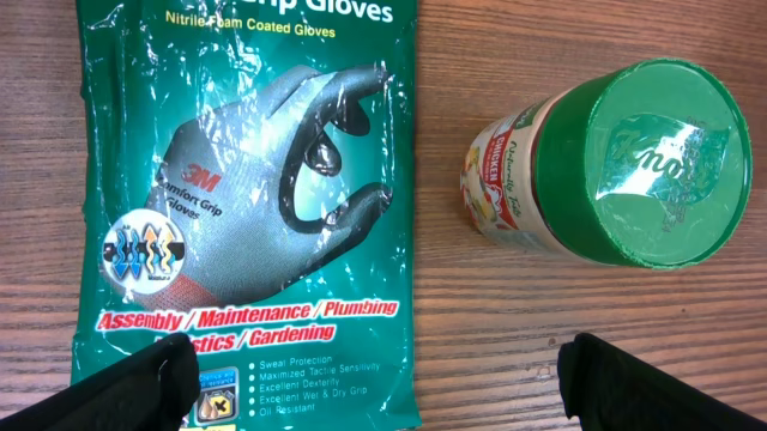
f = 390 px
To drag a selection box from the center of the packet near (248, 93) to the center of the lid in top-origin pixel coordinates, would the y displacement be positive or negative?
[A] positive
[B] negative
=> [A] positive
Which way would a fan aimed from the packet near (248, 93) at the lid push the air, left or right as seen by the camera?
[A] right
[B] left
=> [A] right
If the gripper is at the image centre, which way, right or left, must it move in the image to reach the lid?
[A] left
[B] right
=> [B] right
Which side should I shove the packet near (248, 93) from, left or right, so it slides out of the frame across the more distant side edge?
[A] right
[B] left
=> [B] left
